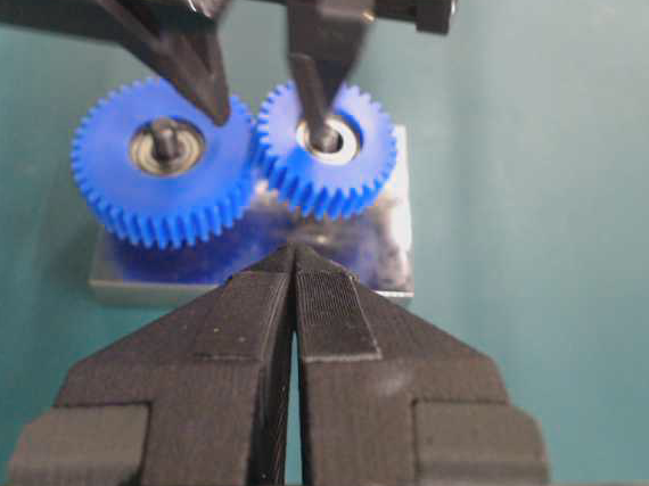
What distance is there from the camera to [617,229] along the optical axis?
34.2cm

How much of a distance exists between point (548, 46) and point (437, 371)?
14.17 inches

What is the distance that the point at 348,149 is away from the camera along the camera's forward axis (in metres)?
0.274

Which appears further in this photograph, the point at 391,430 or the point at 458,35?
the point at 458,35

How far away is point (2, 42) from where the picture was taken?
392 millimetres

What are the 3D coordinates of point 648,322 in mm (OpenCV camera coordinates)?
(141, 35, 318)

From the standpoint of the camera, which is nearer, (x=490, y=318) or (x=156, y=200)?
(x=156, y=200)

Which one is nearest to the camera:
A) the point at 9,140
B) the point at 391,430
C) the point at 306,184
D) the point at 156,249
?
the point at 391,430

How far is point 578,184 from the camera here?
1.165 feet

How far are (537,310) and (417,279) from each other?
0.054 meters

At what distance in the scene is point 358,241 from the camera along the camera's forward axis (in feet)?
1.016

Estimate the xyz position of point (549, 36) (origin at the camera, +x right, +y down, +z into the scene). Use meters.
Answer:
(0.127, -0.116, 0.409)

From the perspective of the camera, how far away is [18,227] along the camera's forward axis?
331mm

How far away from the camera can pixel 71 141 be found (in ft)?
1.174

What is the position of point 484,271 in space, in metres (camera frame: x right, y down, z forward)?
(0.072, 0.013, 0.328)

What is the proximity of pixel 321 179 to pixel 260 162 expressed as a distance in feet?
0.087

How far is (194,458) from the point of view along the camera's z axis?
0.075 m

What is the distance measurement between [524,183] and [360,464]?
0.300 m

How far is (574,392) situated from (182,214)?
0.572 ft

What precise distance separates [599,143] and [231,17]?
8.28 inches

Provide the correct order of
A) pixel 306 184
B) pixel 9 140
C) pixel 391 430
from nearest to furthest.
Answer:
pixel 391 430 < pixel 306 184 < pixel 9 140

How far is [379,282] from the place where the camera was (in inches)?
11.80

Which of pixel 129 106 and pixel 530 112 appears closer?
pixel 129 106
